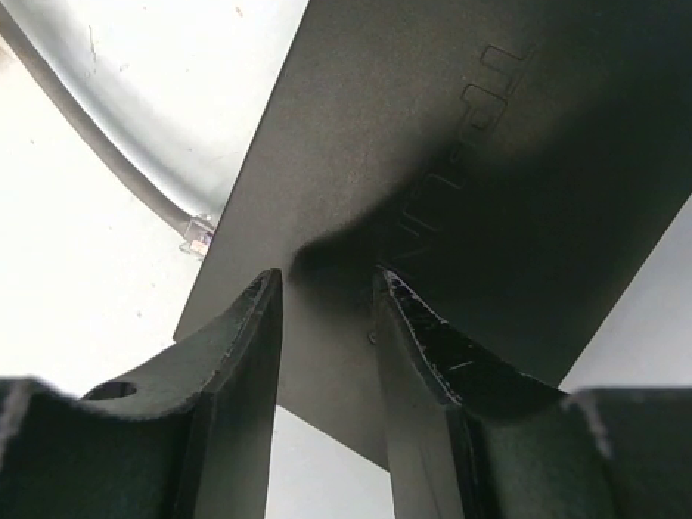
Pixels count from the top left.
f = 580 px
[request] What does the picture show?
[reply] A dark two-fingered gripper is held over a flat black panel with faint embossed markings, lying on a white surface next to a rounded white object with a grey edge.
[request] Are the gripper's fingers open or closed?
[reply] Open
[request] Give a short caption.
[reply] Gripper above a flat black panel
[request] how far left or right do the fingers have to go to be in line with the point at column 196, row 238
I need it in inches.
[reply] 1.5 inches left.
